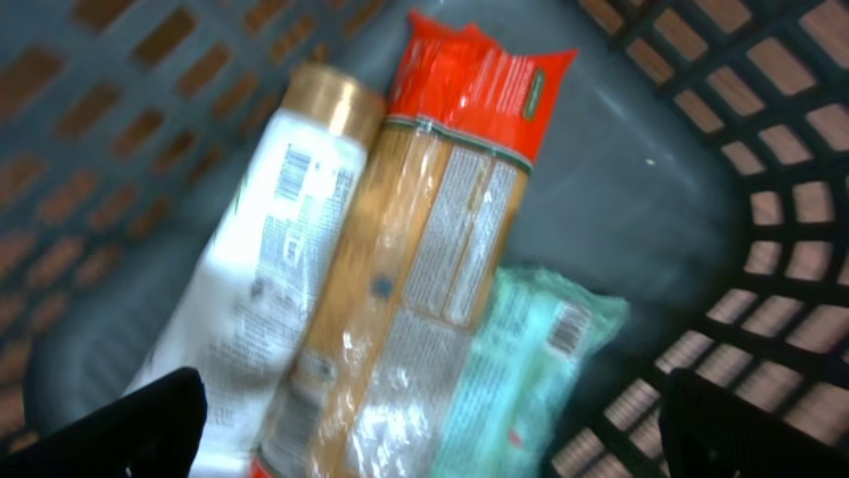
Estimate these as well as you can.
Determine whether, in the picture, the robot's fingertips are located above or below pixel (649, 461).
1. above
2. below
1
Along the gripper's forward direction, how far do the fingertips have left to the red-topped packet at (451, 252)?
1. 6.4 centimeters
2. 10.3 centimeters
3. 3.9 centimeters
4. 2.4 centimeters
2
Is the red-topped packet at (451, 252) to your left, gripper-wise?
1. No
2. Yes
1
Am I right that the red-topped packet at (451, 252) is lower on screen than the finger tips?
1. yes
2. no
2
